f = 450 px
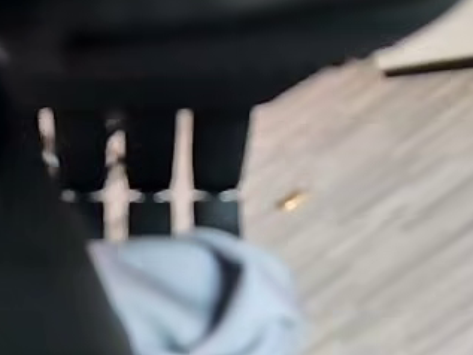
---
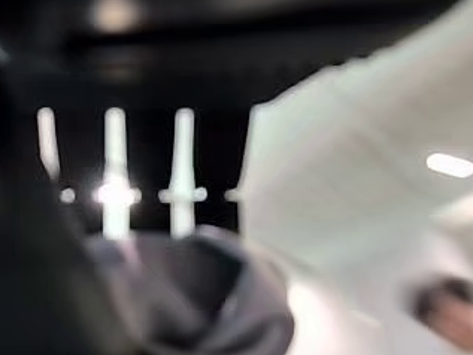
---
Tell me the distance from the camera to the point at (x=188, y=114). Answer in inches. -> About 3.9 inches.
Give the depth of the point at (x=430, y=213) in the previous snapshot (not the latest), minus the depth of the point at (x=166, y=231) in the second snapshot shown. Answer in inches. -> 47.3 inches.
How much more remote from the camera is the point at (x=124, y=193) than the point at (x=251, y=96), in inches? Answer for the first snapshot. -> About 1.5 inches.
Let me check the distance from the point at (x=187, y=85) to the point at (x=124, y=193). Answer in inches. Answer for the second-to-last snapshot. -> About 2.0 inches.
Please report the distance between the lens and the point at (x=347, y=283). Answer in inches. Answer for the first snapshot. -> About 48.7 inches.
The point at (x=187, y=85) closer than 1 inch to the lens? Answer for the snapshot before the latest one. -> No.
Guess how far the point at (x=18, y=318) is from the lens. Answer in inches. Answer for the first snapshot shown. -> About 2.6 inches.
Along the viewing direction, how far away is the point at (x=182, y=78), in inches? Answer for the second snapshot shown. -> About 2.8 inches.
